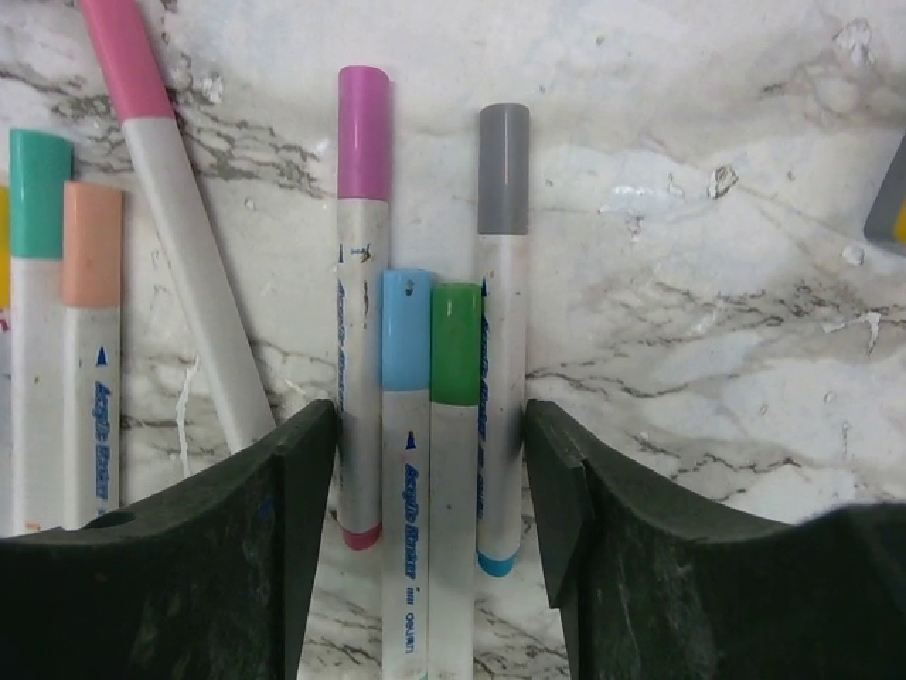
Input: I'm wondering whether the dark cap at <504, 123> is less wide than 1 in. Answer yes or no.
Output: yes
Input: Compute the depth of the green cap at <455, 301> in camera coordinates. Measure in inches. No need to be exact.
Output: The depth is 5 in.
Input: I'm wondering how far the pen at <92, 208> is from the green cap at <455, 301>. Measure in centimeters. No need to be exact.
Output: That's roughly 9 cm.
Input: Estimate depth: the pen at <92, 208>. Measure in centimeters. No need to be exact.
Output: Its depth is about 13 cm.
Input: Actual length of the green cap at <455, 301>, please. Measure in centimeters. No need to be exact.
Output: Approximately 3 cm.
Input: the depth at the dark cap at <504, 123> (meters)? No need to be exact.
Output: 0.13 m.
